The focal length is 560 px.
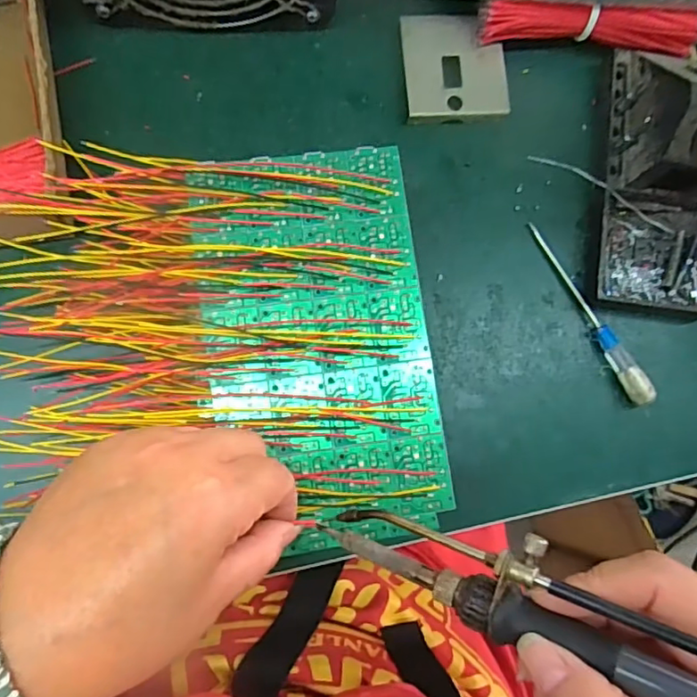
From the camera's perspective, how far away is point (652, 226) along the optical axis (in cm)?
36.1

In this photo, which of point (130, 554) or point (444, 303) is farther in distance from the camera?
point (444, 303)

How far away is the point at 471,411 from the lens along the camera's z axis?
0.336 meters

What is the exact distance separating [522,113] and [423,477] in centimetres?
24.9

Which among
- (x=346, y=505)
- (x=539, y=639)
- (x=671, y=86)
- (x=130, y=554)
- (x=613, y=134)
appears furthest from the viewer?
(x=613, y=134)

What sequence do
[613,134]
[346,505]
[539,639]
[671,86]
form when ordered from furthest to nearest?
[613,134]
[671,86]
[346,505]
[539,639]

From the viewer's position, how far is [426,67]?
35.6 centimetres

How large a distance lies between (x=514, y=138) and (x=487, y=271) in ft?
0.292

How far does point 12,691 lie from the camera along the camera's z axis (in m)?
0.145

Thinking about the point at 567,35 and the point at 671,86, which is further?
the point at 567,35

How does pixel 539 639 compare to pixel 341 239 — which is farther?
pixel 341 239

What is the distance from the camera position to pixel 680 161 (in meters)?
0.322

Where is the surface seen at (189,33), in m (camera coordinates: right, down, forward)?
(-0.099, -0.195, 0.357)

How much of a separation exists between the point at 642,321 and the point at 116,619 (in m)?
0.334

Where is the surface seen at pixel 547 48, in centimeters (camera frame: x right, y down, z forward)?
(12.8, -19.2, 37.8)

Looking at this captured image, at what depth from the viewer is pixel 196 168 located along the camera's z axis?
0.871 ft

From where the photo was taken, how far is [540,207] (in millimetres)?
362

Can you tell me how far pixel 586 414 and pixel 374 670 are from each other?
0.191 meters

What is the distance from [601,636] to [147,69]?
1.224 ft

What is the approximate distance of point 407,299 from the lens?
26.8cm

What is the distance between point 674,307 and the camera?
348mm

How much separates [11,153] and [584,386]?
0.364m

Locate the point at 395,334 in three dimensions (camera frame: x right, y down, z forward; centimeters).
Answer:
(2.2, -0.6, 26.5)
